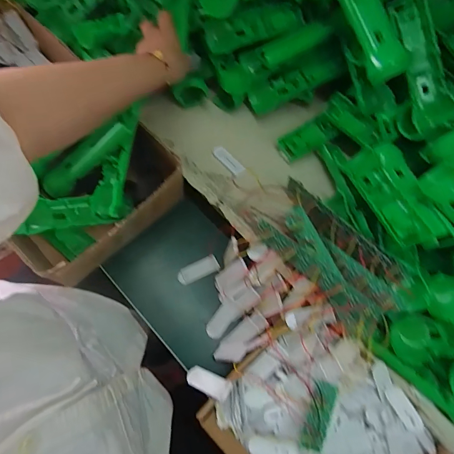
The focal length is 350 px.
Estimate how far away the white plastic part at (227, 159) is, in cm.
53.5
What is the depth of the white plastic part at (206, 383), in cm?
38.8
